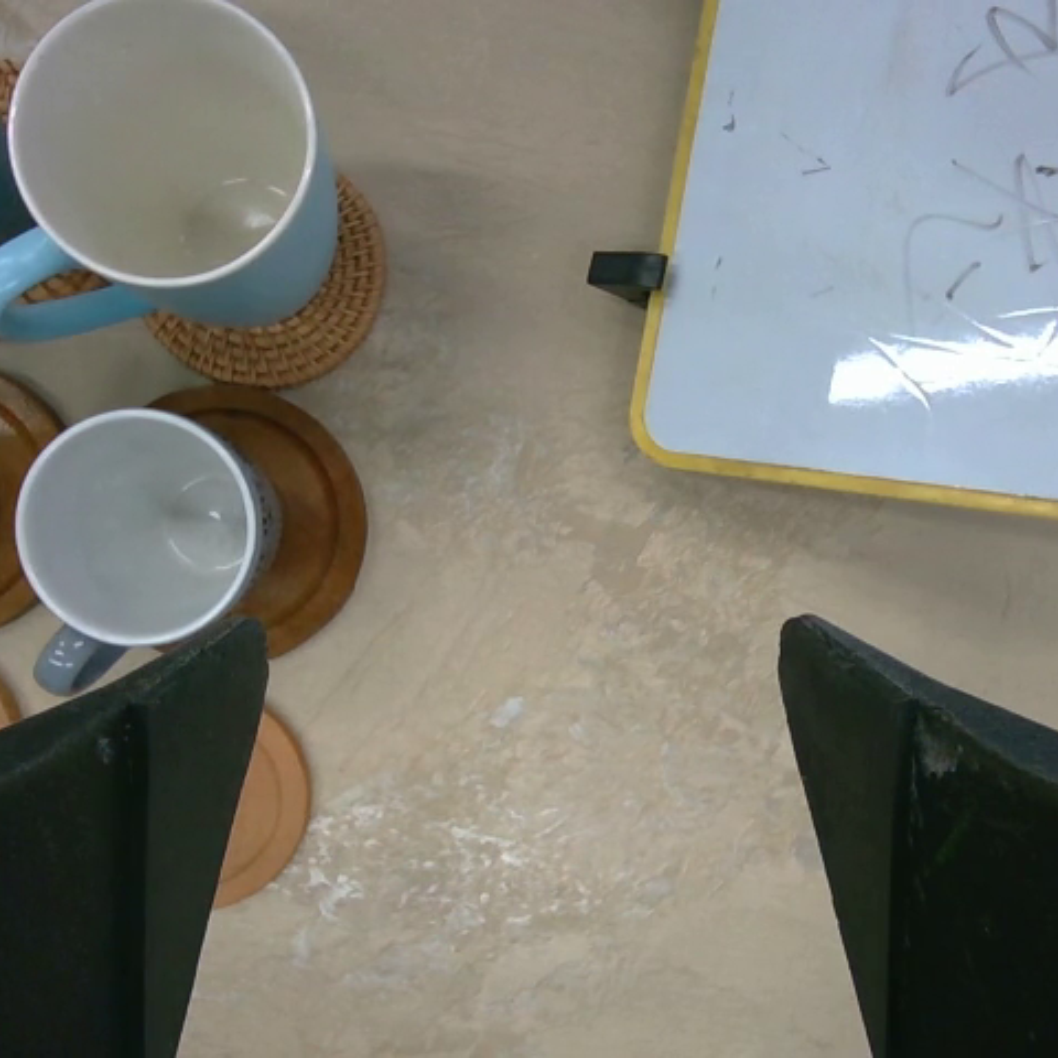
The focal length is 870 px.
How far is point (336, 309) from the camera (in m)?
0.342
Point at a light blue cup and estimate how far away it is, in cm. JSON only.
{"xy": [173, 170], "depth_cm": 30.2}
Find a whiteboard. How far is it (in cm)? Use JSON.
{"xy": [946, 243], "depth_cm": 28.4}
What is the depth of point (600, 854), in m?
0.359
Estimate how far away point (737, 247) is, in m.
0.318
